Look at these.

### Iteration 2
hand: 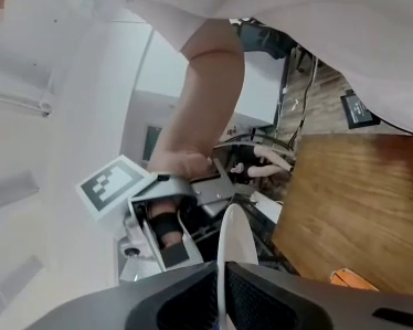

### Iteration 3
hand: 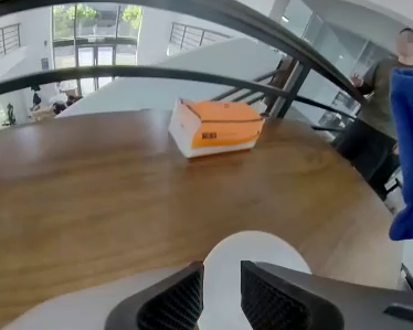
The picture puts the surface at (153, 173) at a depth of 0.24 m.
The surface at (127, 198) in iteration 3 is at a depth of 0.20 m.
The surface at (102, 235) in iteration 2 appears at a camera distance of 2.29 m.
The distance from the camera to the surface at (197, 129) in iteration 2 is 0.23 m.
